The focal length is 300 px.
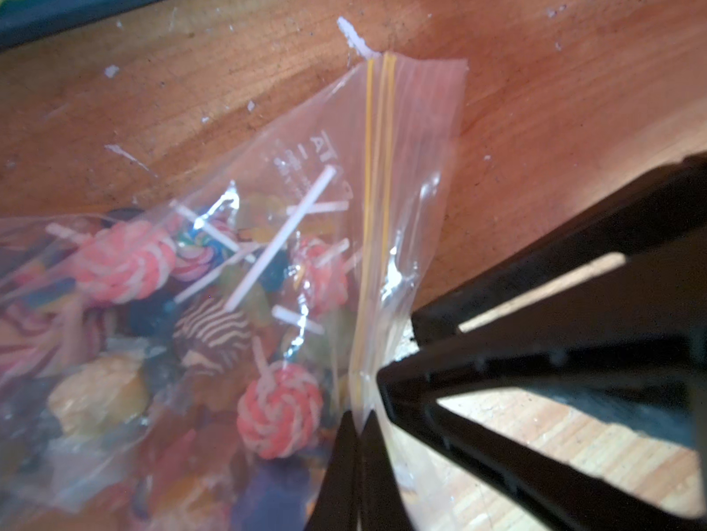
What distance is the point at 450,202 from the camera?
0.124 meters

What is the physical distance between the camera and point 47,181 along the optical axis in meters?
0.098

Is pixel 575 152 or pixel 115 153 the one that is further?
pixel 575 152

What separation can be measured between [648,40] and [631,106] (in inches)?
1.31

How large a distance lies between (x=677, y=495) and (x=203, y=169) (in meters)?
0.255

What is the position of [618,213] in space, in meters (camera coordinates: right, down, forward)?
(0.068, -0.012, 0.075)

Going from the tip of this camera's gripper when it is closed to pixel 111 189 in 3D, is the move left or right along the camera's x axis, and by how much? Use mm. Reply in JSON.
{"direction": "left", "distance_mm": 84}

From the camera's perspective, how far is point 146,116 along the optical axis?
4.05 inches

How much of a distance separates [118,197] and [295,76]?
0.075 m

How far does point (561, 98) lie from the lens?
132mm

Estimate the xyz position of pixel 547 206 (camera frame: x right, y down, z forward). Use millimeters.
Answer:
(87, -25, 132)

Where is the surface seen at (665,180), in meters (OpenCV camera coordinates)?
(0.075, -0.019, 0.070)

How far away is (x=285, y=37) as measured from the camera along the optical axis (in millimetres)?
111

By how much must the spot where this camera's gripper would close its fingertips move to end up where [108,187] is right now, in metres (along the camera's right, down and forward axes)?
(-0.085, -0.073, 0.005)

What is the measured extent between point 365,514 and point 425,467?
74mm

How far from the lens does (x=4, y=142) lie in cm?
9.6

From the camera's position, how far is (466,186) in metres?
0.125

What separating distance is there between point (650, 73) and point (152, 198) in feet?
0.748

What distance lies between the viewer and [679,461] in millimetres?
146

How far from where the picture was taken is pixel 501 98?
0.127 metres

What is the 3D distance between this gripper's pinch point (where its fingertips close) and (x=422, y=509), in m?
0.059

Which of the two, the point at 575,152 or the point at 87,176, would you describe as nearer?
the point at 87,176

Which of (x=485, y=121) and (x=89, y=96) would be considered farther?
(x=485, y=121)

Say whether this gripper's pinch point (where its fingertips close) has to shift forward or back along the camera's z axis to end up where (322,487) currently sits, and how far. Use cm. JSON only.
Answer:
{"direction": "back", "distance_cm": 3.0}

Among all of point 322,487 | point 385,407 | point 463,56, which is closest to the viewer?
point 322,487

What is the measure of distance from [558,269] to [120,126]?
0.148 metres

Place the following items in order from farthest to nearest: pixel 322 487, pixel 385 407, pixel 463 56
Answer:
pixel 463 56, pixel 385 407, pixel 322 487
